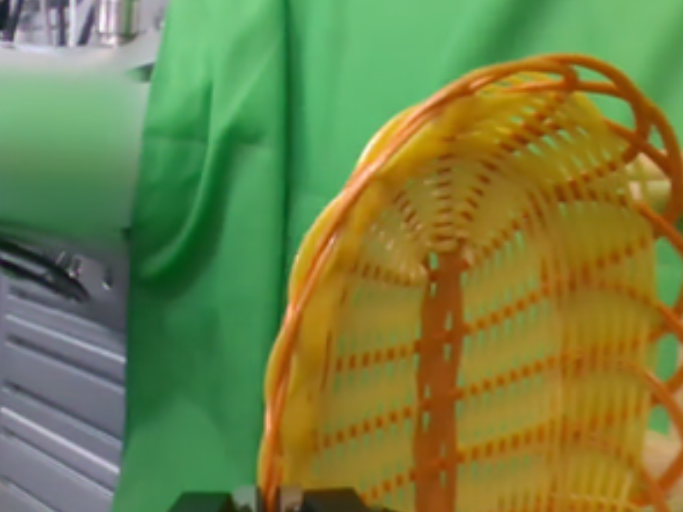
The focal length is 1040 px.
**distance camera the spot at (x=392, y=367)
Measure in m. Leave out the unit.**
0.237

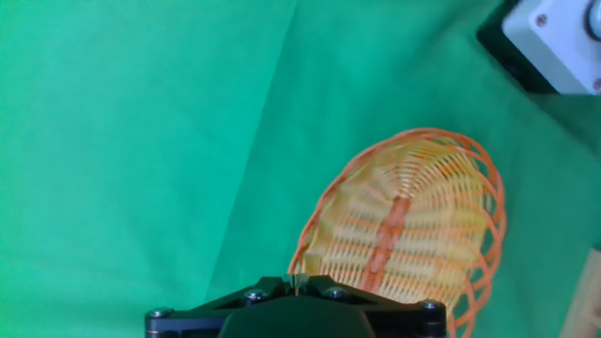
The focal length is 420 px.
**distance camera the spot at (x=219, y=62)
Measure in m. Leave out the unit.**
0.301

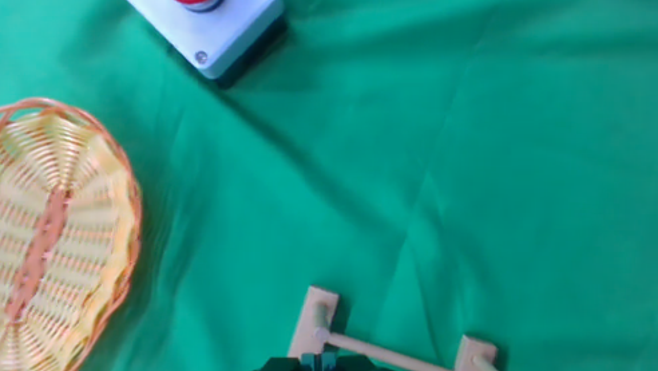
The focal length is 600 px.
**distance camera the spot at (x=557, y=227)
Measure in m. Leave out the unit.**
0.424

